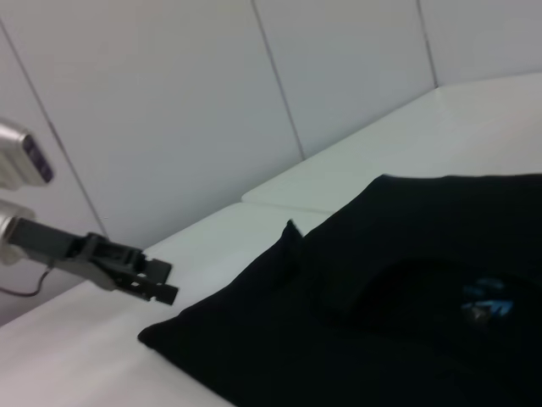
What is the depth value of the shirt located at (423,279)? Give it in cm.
45.1 cm.
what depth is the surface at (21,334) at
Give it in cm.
64.8 cm.
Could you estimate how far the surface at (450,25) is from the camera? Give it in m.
1.079 m.
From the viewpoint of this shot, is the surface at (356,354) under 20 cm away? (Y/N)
N.
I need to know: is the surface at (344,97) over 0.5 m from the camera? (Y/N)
Y.
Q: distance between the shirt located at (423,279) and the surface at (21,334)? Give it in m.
0.498 m.
